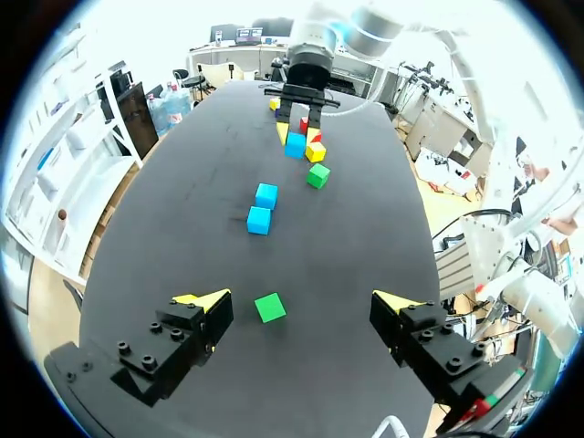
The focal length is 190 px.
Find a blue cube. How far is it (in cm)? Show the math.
Pixel: (258, 218)
Edge pixels: (256, 232), (261, 207)
Apparent size = √((261 − 256)² + (232 − 207)²) = 25 px
True size ≈ 3.9 cm
Distance from the camera = focal length × true size / apparent size = 190 × 3.9 / 25 = 29.6 cm
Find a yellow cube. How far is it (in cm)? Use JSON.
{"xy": [315, 150], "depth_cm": 37.6}
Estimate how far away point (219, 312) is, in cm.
8.4
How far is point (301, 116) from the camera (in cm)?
50.1
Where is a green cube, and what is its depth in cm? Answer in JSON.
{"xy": [270, 309], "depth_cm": 21.7}
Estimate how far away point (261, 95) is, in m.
0.558
